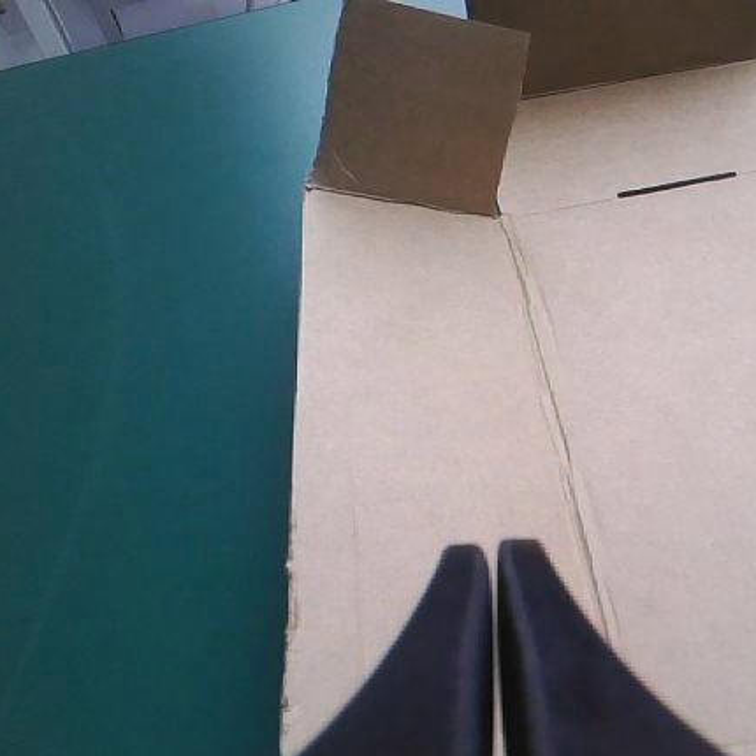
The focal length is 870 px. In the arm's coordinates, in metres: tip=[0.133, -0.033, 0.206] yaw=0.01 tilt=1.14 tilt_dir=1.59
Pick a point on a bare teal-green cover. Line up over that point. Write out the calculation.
Bare teal-green cover: at (104, 442)
Where the gripper would land: below the picture
Offset right in the picture ~ -0.166 m
Offset up in the picture ~ 0.181 m
Picture right, in the arm's axes = (cos(yaw), sin(yaw)) = (cos(0.01), sin(0.01)) = (1.000, 0.010)
Picture up, in the arm's axes = (-sin(yaw), cos(yaw)) = (-0.010, 1.000)
Move = offset right * picture right + offset up * picture up = -0.166 * (1.000, 0.010) + 0.181 * (-0.010, 1.000) = (-0.168, 0.179) m
New position = tip + move = (0.133, -0.033) + (-0.168, 0.179) = (-0.035, 0.146) m
Length of the move = sqrt((-0.168)**2 + 0.179**2) = 0.245 m
Lined up to begin with (within 0.02 m)? 0.245 >= 0.02, so no
